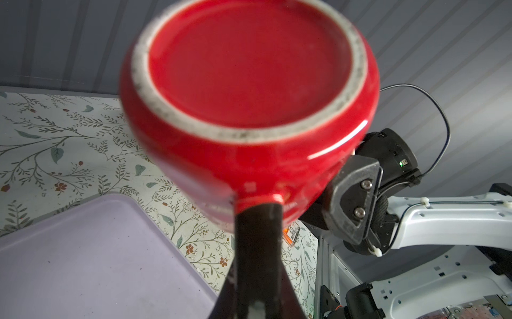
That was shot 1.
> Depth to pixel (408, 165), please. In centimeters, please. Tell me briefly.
Approximately 20.6 centimeters.
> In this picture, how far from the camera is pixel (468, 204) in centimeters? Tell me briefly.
It's 24.7 centimeters away.
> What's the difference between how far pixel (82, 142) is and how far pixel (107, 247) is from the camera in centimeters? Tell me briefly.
7.2 centimeters more distance.
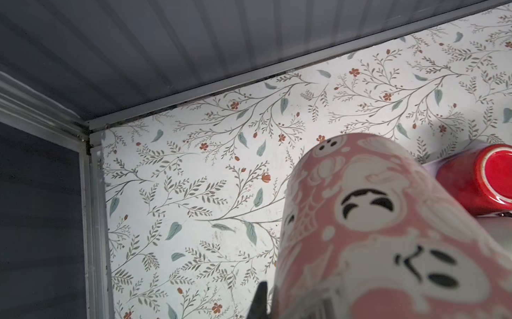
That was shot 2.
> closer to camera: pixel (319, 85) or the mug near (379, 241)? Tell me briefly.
The mug near (379, 241) is the nearer one.
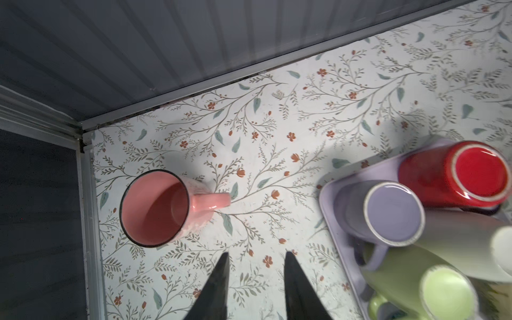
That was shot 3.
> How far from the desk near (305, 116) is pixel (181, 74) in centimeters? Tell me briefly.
Looks like 27.1 centimeters.
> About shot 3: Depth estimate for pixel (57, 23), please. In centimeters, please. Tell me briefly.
Approximately 23.9 centimeters.
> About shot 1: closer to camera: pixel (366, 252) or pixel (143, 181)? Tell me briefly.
Pixel (366, 252).
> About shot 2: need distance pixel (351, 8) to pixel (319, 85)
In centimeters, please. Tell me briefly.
Close to 13.7 centimeters.
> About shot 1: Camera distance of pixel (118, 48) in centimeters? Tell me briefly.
It's 41.0 centimeters away.
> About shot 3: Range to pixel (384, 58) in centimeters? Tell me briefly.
About 36.9 centimeters.
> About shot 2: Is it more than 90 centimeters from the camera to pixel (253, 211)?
No
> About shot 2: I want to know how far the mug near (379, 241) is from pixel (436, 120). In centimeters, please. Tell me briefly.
Roughly 44.2 centimeters in a straight line.
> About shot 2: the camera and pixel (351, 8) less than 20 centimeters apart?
No
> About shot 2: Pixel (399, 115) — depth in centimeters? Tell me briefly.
Roughly 40.2 centimeters.
